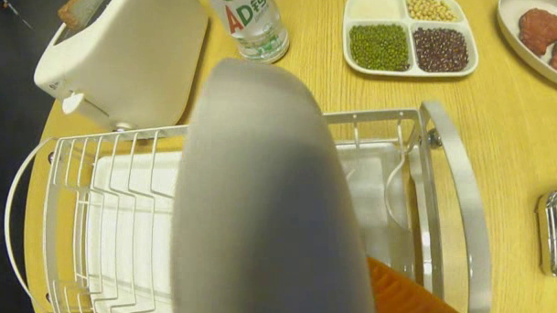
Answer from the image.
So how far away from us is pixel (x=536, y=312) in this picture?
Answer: 0.162 meters
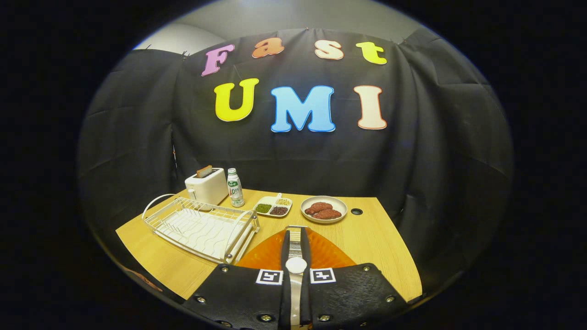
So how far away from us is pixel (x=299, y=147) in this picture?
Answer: 0.808 meters
